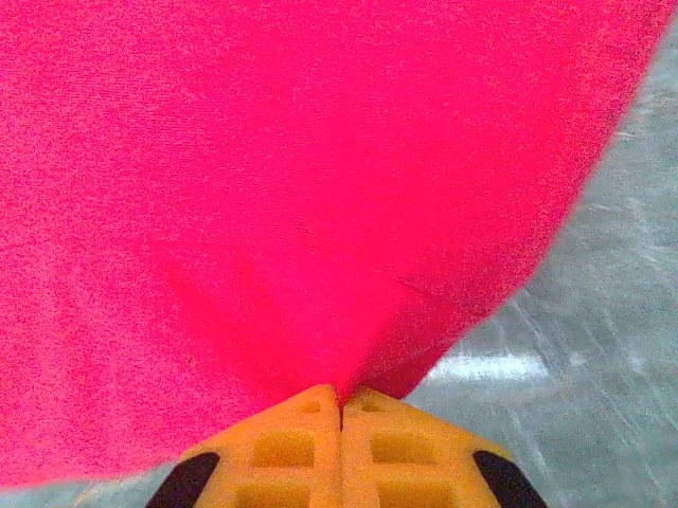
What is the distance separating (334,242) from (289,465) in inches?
2.47

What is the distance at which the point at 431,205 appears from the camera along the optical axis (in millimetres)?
113

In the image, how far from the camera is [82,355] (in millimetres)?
138

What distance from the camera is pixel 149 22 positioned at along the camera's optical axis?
0.371 feet

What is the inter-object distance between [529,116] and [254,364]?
104mm

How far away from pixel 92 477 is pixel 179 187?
108 mm

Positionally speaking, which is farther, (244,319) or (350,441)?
(244,319)

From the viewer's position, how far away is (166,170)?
0.406ft

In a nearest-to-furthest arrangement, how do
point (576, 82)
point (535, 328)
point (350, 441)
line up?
point (350, 441)
point (576, 82)
point (535, 328)

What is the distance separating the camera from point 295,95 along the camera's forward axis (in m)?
0.112

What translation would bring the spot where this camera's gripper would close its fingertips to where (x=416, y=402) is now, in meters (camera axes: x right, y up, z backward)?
(0.024, -0.015, -0.042)

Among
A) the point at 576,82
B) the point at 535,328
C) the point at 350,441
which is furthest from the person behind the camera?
the point at 535,328

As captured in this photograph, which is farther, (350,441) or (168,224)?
(168,224)

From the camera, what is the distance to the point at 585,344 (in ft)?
0.383

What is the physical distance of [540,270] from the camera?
114 millimetres

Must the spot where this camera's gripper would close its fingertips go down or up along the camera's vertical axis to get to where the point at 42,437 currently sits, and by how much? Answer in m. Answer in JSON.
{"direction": "down", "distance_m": 0.031}

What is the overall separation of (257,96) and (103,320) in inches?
3.44

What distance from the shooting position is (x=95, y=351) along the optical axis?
0.448ft

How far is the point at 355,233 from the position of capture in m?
0.119

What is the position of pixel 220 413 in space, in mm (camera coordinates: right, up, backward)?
(-39, -52, -132)

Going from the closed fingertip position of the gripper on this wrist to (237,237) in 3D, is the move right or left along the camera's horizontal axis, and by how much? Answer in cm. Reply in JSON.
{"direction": "left", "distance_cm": 3.2}

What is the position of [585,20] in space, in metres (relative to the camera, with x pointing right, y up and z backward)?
(0.055, 0.052, -0.093)

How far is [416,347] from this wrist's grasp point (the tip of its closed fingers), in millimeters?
35

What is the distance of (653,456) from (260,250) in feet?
0.428

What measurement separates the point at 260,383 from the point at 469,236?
0.077 meters

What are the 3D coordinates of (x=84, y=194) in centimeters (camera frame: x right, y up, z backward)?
(-8.1, 1.8, -12.8)
